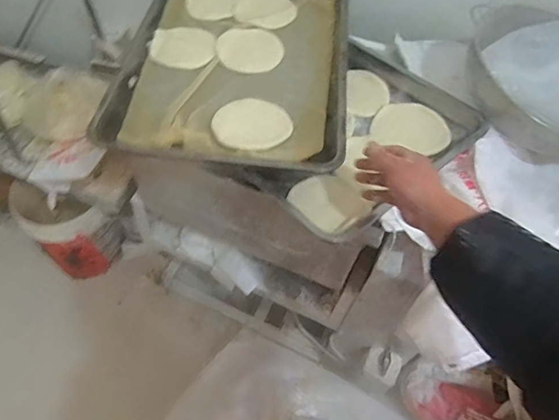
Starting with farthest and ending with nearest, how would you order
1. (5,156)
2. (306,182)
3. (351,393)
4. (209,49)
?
1. (351,393)
2. (5,156)
3. (209,49)
4. (306,182)

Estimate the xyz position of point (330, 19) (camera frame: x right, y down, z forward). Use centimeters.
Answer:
(9.1, -37.0, 88.1)

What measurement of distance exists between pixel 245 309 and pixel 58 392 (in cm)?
62.7

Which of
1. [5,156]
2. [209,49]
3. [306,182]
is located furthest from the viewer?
[5,156]

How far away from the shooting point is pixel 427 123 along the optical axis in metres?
0.81

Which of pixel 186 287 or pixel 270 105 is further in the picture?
pixel 186 287

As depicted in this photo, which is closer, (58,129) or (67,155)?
(67,155)

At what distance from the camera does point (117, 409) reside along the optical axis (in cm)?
125.4

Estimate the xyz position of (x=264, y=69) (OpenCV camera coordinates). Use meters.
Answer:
(-0.034, -0.254, 0.806)

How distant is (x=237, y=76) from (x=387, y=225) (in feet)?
1.20

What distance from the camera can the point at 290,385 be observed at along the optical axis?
1.26 meters

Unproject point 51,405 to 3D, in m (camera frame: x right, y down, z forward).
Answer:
(-0.689, 0.590, 1.263)

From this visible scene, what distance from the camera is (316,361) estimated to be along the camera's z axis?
1291 millimetres

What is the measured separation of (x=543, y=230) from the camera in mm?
738

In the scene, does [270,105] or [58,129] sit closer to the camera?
[270,105]

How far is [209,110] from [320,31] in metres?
0.30

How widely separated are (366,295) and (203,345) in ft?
1.98

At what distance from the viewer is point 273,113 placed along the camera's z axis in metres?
0.73

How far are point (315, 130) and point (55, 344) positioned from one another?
1174 mm

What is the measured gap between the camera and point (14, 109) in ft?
3.31

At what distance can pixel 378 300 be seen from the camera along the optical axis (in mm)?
901

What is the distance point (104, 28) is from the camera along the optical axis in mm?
1113

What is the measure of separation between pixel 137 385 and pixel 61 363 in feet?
0.91
